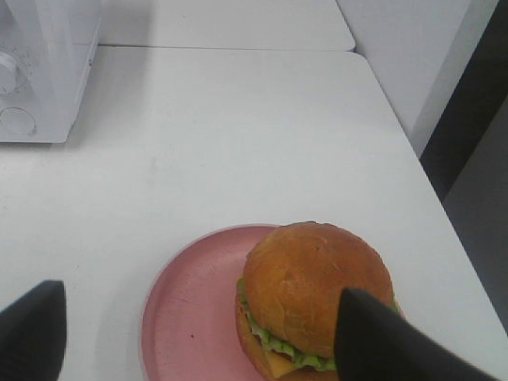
Figure out the distance from the fingertips to the burger at pixel (310,282). Round it.
Approx. 20 centimetres.

The round pink plate at pixel (188,343) is how far from the camera? Round it.
Approx. 37 centimetres.

Which way is the round pink plate at pixel (188,343) from the gripper, left or right?
Left.

